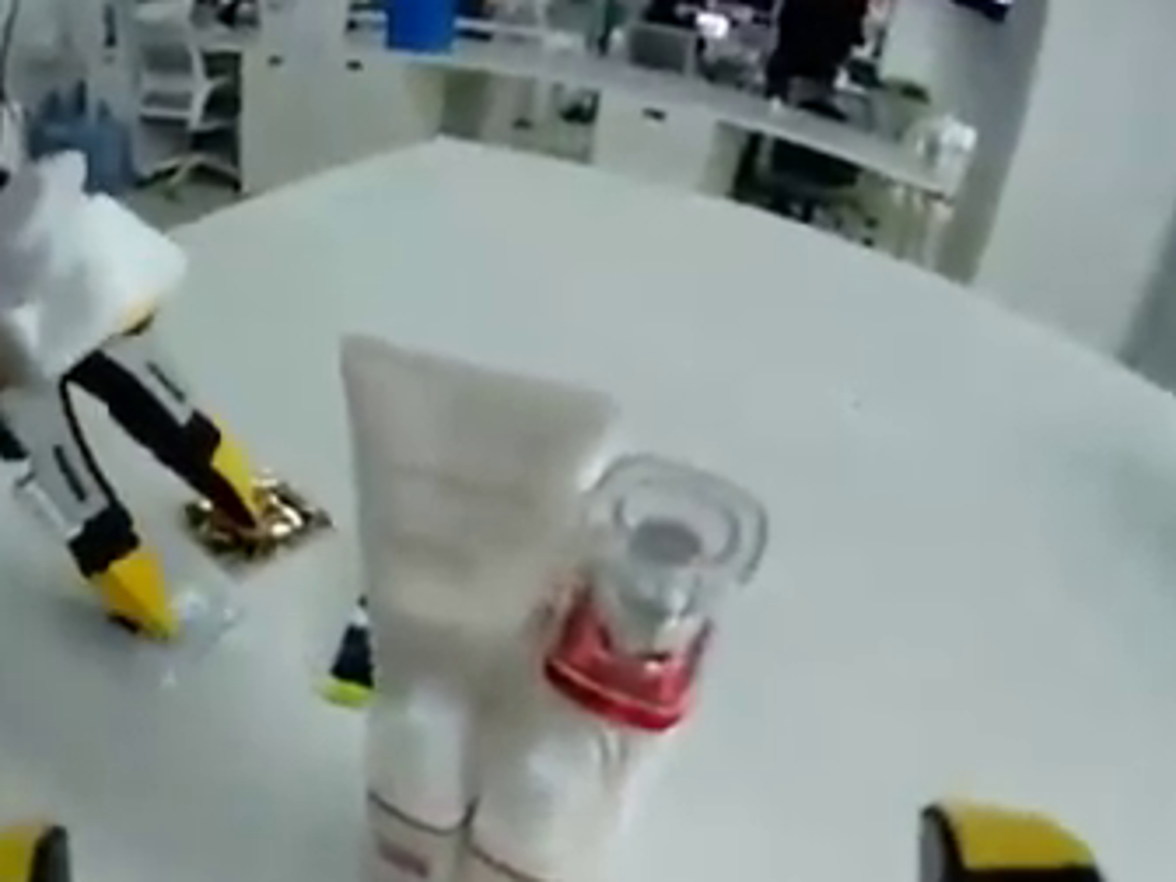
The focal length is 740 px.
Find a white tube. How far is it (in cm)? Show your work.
Position in the image: (453, 610)
Edges: (360, 509), (577, 500)
Apparent size = sqrt((577 - 360)^2 + (509 - 500)^2) = 217 px
True size: about 5.2 cm
Distance = focal length * true size / apparent size = 740 * 5.2 / 217 = 17.7 cm
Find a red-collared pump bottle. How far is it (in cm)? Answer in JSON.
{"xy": [589, 687], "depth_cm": 16.5}
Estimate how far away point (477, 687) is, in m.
0.179
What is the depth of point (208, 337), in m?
0.536
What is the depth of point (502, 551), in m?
0.168
